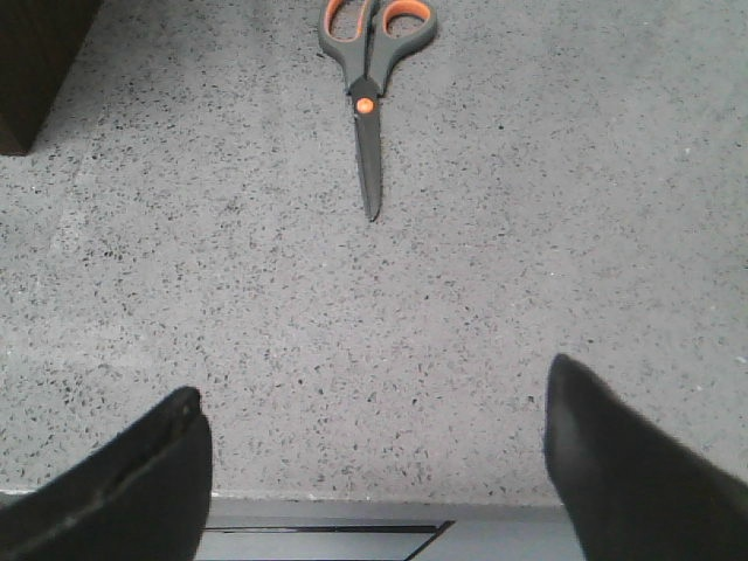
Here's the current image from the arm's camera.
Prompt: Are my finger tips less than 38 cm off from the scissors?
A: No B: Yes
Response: B: Yes

